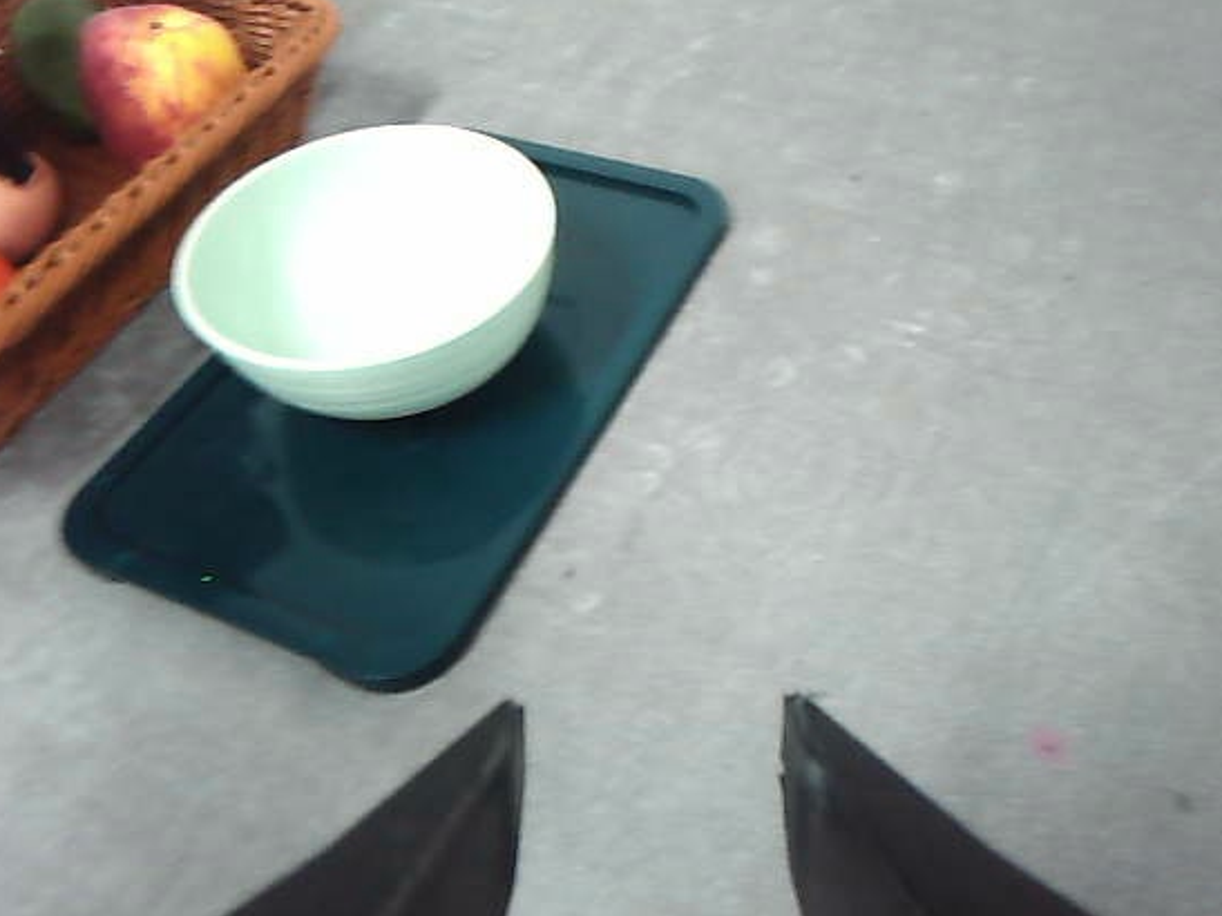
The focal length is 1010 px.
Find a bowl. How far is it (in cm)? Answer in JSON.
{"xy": [365, 278], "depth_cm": 41.3}
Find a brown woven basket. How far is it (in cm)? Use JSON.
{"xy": [97, 273], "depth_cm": 40.1}
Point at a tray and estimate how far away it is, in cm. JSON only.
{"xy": [358, 541], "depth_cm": 35.4}
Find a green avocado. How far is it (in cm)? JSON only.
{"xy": [52, 16], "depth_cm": 46.9}
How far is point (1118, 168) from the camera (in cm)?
45.4
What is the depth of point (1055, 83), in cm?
49.7
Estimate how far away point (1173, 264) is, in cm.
41.5
